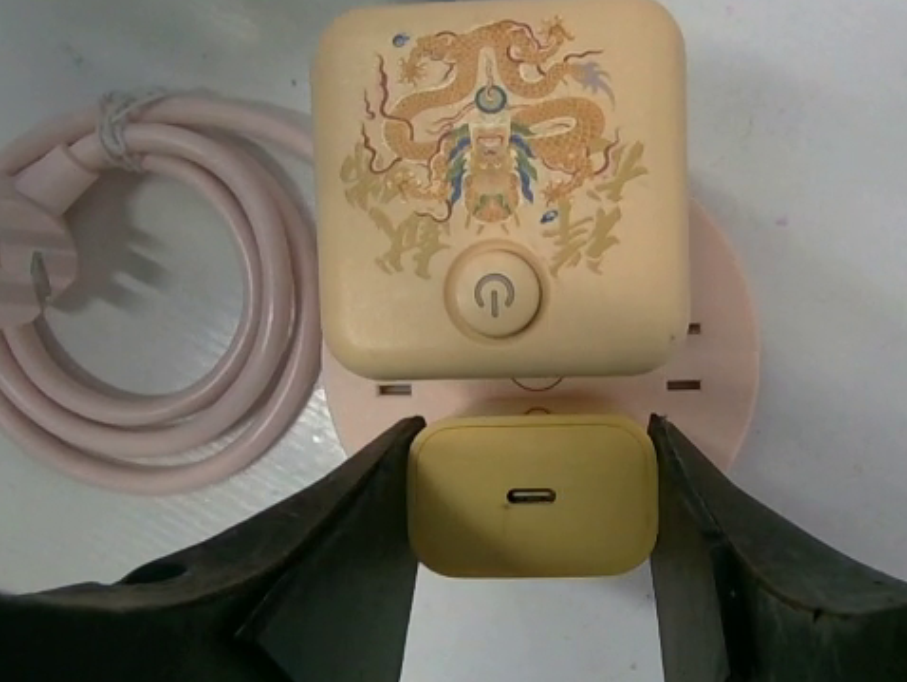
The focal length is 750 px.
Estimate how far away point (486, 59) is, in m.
0.10
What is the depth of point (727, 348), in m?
0.18
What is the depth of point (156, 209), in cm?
20.0
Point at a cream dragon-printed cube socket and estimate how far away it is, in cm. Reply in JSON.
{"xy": [501, 137], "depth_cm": 10.4}
